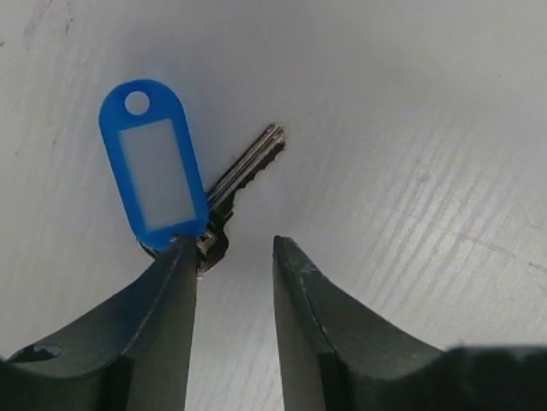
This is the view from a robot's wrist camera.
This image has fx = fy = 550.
What is the distance between the camera and the spot at (187, 147)? Tell me briefly.
About 13.8 centimeters from the camera.
The metal blade at (250, 166) — depth? Tell me briefly.
Depth: 15.5 centimeters.
How far into the scene is the blue plastic tag at (153, 166), counting from the camera? Tell me briefly.
13.9 centimeters from the camera.
